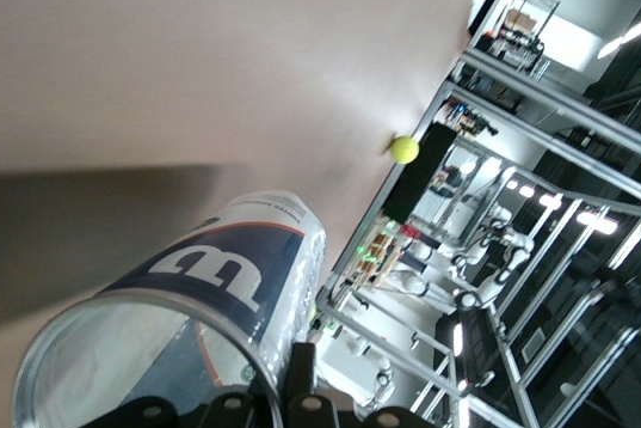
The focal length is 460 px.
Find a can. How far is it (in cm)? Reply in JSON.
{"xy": [211, 313], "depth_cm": 12.2}
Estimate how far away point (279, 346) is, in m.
0.13
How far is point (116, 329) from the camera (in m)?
0.16
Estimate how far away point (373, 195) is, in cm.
142.2
